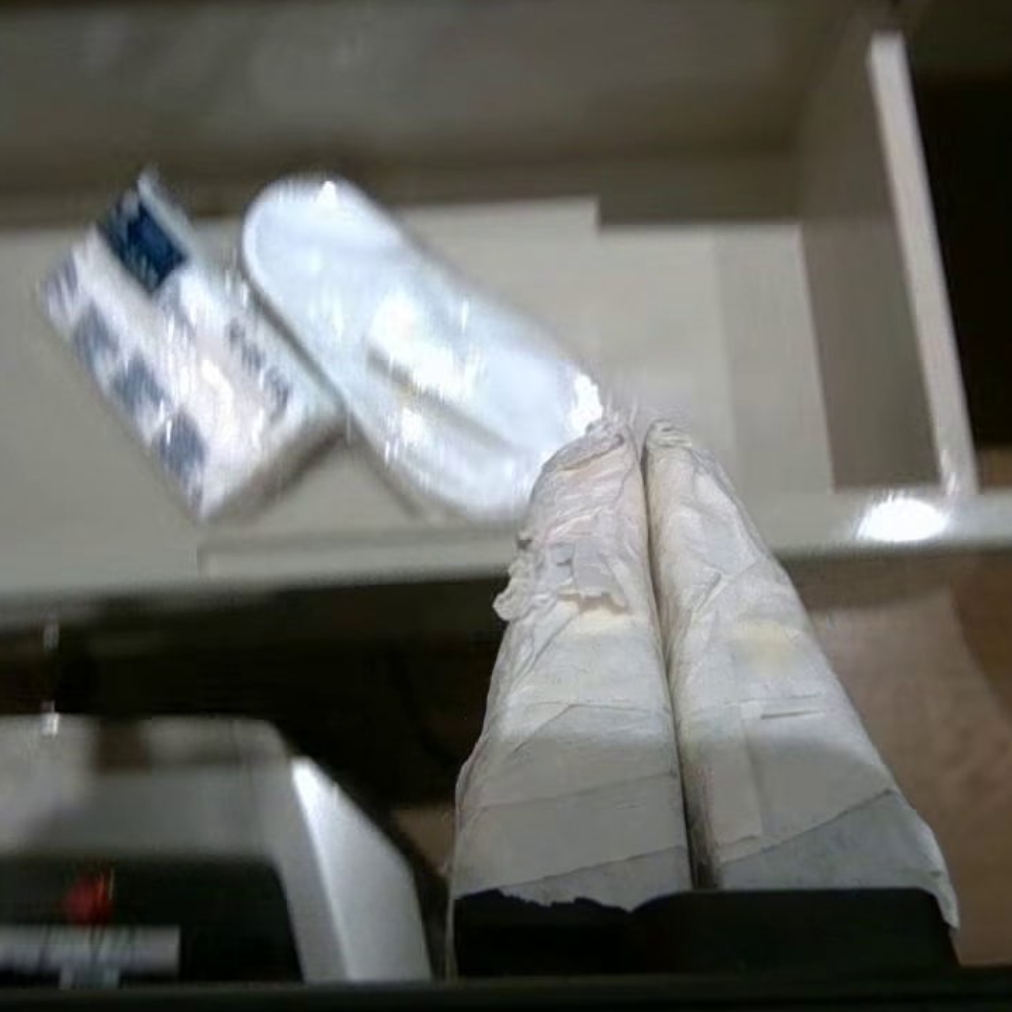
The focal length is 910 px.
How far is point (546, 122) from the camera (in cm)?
55.6
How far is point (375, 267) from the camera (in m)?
0.509
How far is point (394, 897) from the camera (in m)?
0.632
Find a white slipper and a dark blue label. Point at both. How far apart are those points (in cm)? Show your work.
White slipper: pixel (465, 395), depth ≈ 49.8 cm
Dark blue label: pixel (141, 243), depth ≈ 53.5 cm
Difference in the image plane ≈ 22.0 cm
Depth difference = 53.5 − 49.8 = 3.7 cm
Distance = √(difference in the image plane² + depth difference²) = √(22.0² + 3.7²) = 22.3 cm
